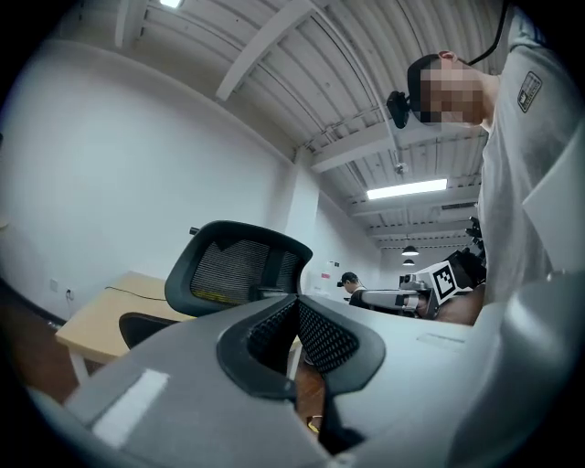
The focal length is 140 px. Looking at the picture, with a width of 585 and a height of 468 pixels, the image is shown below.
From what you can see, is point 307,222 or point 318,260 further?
point 318,260

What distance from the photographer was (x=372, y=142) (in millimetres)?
1303

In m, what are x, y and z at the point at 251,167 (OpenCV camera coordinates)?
(-0.505, -0.743, 1.513)

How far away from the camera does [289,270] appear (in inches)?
12.67

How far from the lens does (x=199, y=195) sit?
3.629 ft

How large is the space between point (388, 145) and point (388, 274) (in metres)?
4.34

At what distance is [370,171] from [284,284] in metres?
2.58

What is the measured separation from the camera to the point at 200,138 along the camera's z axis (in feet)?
3.50

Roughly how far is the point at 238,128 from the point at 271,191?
2.909 feet

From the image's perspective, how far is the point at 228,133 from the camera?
1276 mm

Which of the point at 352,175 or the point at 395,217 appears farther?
the point at 395,217

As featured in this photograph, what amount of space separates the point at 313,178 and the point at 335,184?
0.95 metres

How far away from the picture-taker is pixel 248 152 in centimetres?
147.2

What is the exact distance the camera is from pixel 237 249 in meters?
0.23

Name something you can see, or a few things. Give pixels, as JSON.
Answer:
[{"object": "ribbed ceiling", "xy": [302, 56]}]

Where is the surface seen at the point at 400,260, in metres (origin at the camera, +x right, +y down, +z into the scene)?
(3.639, 1.056, 3.971)

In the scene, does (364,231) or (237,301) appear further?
(364,231)

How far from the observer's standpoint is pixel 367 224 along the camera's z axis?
4114 mm
